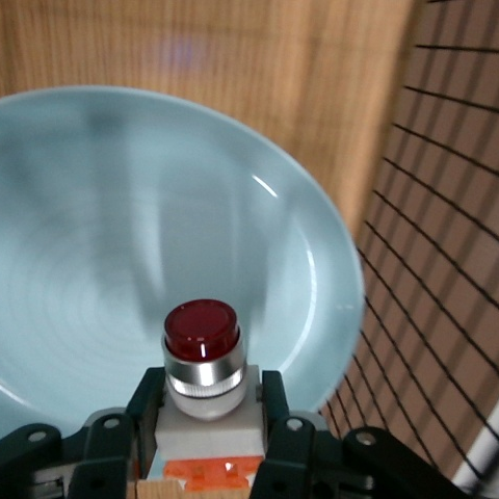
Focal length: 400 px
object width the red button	2.2 centimeters.
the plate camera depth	15.2 centimeters.
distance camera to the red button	12.4 centimeters.
